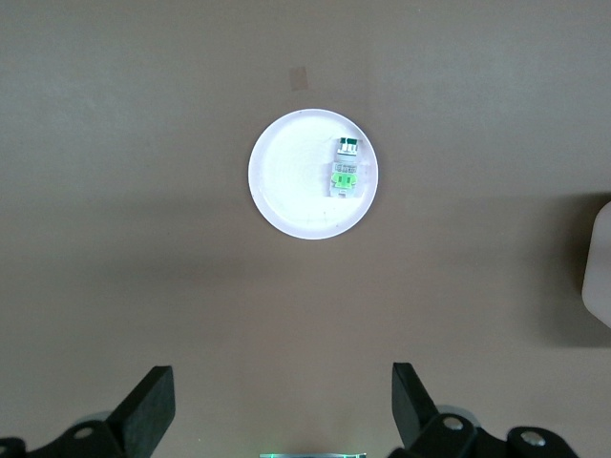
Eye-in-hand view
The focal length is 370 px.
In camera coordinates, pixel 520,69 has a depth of 0.504 m.
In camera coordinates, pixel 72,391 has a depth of 0.640 m.
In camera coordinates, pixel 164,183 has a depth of 0.548 m.
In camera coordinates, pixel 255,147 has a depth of 0.526 m.
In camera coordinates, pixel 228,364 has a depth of 0.622 m.
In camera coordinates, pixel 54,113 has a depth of 0.525 m.
